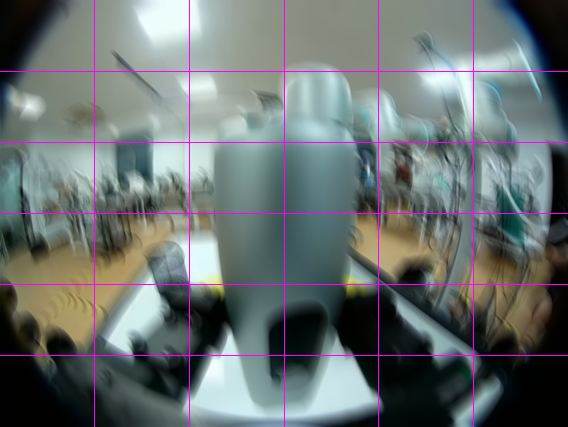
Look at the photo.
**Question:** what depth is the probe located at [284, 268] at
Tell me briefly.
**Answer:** Maybe 0.06 metres.

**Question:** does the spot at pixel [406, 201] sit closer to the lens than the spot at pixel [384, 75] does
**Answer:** no

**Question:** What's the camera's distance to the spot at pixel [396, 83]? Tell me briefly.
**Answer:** About 2.33 metres.

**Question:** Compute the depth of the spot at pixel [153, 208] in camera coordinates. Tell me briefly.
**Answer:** I'd estimate 4.20 metres.

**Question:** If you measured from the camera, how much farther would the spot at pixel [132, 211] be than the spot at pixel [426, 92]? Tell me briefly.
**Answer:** The spot at pixel [132, 211] is farther by 1.87 metres.

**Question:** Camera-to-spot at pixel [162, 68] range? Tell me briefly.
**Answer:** The depth is 1.64 metres.

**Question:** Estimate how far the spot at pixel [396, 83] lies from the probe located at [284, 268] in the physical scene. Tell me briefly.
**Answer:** Straight line: 3.73 metres.

